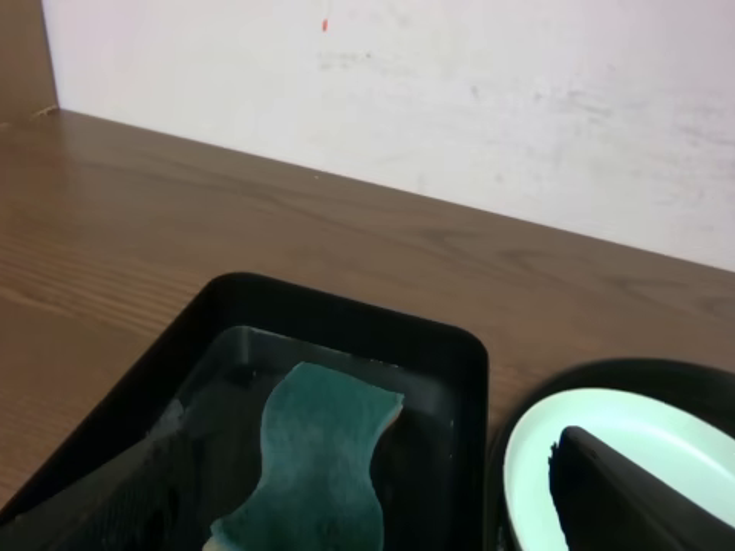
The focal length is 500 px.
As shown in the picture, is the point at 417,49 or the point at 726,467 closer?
the point at 726,467

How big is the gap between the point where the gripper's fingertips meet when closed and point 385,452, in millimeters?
205

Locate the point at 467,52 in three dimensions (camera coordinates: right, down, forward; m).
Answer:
(0.104, -0.231, 0.512)

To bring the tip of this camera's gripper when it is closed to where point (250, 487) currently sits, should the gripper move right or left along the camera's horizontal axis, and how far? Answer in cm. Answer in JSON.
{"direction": "left", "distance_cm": 6.1}

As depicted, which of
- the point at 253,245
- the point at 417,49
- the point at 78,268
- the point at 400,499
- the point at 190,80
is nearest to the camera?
the point at 400,499

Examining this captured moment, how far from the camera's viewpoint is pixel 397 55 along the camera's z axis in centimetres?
52.8

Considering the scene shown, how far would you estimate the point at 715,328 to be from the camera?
459mm

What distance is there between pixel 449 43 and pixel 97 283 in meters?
0.403

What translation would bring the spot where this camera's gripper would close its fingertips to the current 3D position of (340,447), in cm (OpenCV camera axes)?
(-1.4, 5.3, 15.5)

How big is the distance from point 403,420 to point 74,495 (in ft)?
0.850

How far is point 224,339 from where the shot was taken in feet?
1.129

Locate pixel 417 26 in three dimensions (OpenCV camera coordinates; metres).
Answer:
(0.051, -0.256, 0.509)

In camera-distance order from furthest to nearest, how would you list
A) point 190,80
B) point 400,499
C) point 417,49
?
point 190,80 → point 417,49 → point 400,499

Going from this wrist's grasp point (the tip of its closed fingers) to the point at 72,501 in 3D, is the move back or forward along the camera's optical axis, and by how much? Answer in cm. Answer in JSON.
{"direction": "back", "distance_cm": 3.1}

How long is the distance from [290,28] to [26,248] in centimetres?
34.0

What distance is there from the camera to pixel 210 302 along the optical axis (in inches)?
12.99

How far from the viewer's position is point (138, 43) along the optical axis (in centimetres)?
58.4

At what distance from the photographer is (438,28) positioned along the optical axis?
50.6 cm

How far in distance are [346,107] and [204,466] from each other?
428 millimetres

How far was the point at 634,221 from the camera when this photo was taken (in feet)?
1.859

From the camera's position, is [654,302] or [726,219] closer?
[654,302]

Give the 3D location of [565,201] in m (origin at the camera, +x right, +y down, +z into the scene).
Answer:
(0.230, -0.086, 0.571)

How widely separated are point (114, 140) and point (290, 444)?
1.672ft

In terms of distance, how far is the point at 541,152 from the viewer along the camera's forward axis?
549 mm

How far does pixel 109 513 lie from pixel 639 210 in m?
0.610

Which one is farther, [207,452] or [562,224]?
[562,224]

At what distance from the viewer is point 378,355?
34.7cm
